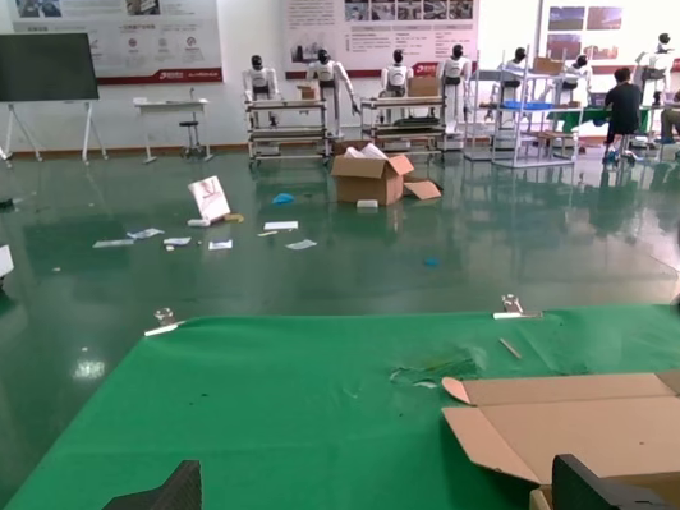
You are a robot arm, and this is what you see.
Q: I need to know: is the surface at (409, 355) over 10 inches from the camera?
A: Yes
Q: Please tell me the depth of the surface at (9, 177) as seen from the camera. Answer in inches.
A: 205.2 inches
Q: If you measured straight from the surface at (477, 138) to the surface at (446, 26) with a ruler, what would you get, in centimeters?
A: 130.7 centimeters
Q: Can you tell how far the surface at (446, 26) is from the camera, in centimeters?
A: 564.7 centimeters
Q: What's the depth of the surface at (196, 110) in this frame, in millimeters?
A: 5858 millimeters
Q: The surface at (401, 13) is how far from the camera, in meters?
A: 5.594 meters
